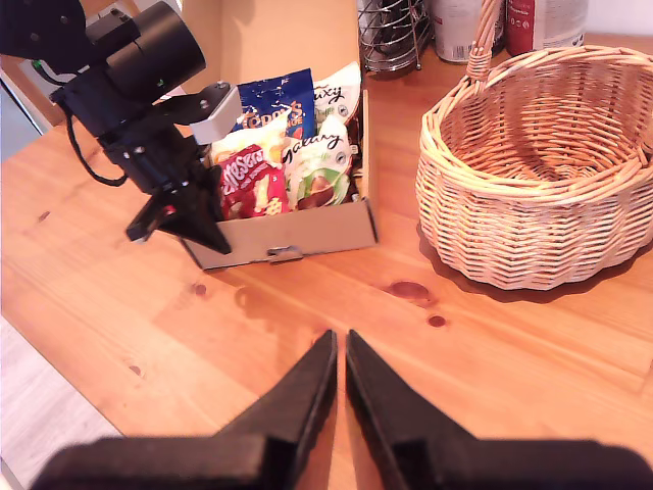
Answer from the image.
**Report the point-to-point distance between the red bag at <252, 183> and the blue bag at <278, 100>.**
11.4 cm

**Report the point-to-point distance between the cardboard box at <297, 231> and the desk at <490, 348>.**
19.9 cm

**Report the point-to-point distance between the surface at <523, 366> and the pale bag at <324, 168>.**
26.5 cm

**Report the point-to-point distance between the surface at <515, 96> and the surface at <555, 339>.**
23.0 cm

